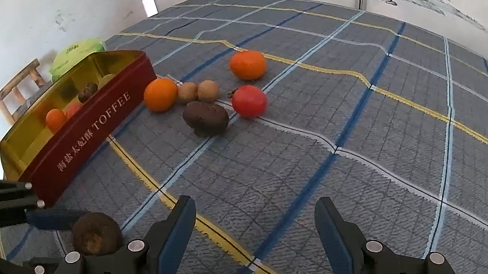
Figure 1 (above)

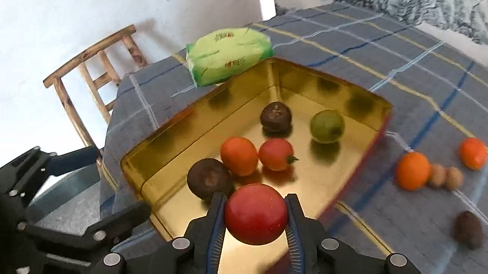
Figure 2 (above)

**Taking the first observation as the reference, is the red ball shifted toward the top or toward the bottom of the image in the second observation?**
toward the bottom

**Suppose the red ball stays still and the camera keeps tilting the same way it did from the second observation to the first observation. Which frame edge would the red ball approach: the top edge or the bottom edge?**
the top edge

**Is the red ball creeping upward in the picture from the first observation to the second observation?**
no

